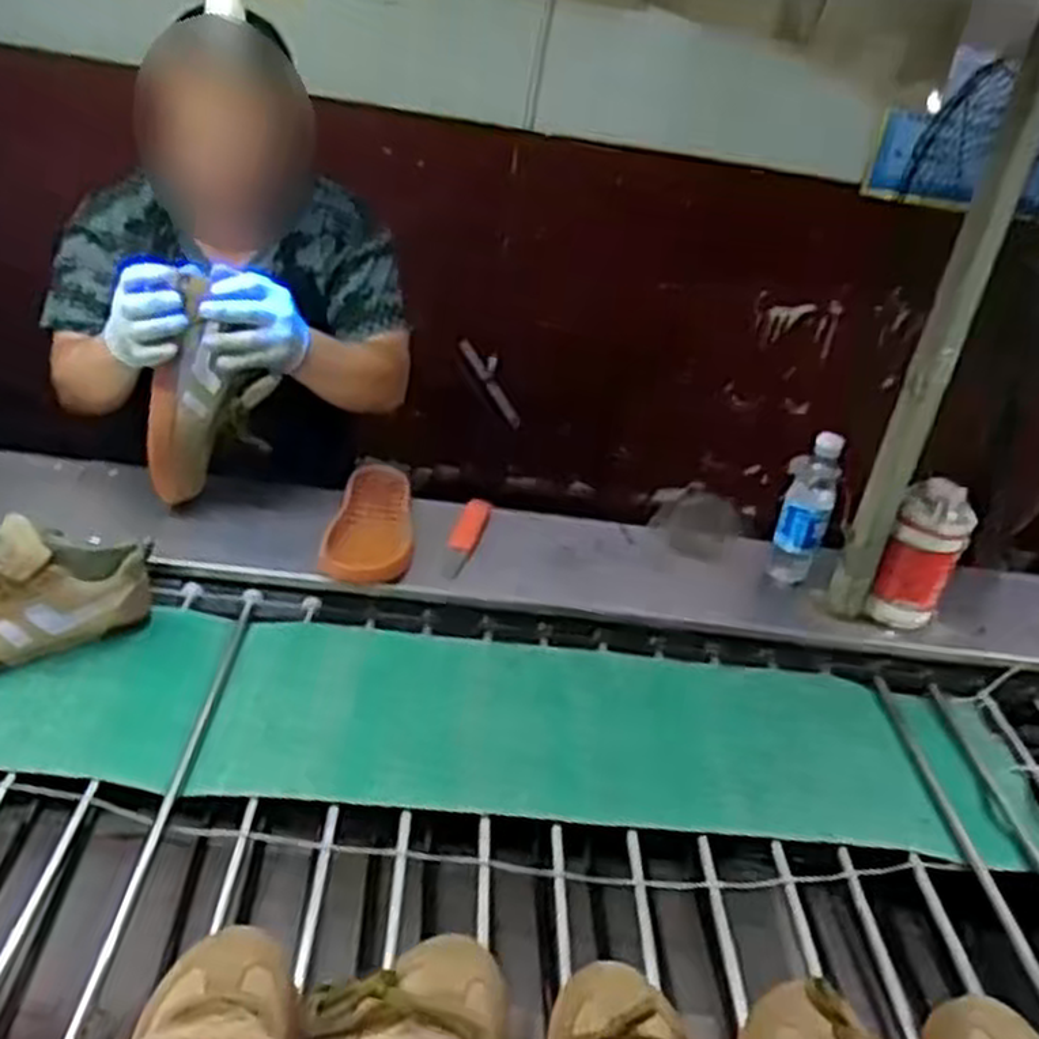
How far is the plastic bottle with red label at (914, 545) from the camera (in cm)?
128.4
